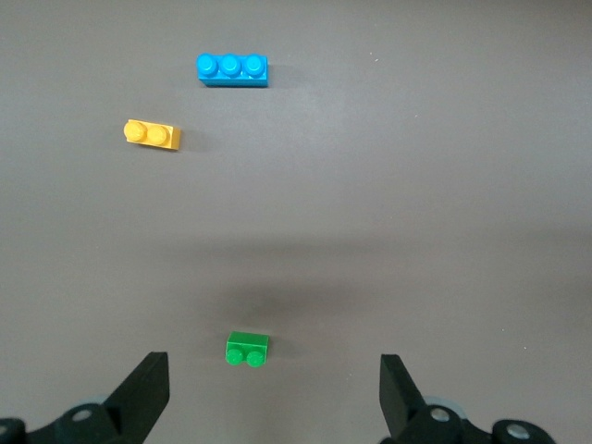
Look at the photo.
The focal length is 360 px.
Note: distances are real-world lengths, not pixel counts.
(1) how far away is the spot at pixel column 241, row 175 from the spot at pixel column 168, row 273
Round it.
Solution: 20 centimeters
(2) Tell me how far into the scene the spot at pixel column 106, row 383 sits, measured from the camera. Round it.
Solution: 60 centimeters
(3) how far away is the spot at pixel column 311, row 417 from the spot at pixel column 28, row 380
Round it.
Solution: 48 centimeters
(4) distance from camera to the spot at pixel column 403, row 25? Round it.
Solution: 52 centimeters
(5) How far does the camera sit from the spot at pixel column 311, row 417? Round it.
Solution: 62 centimeters
(6) Distance from the spot at pixel column 106, row 383 to the spot at pixel column 345, row 270? Round it.
Solution: 44 centimeters
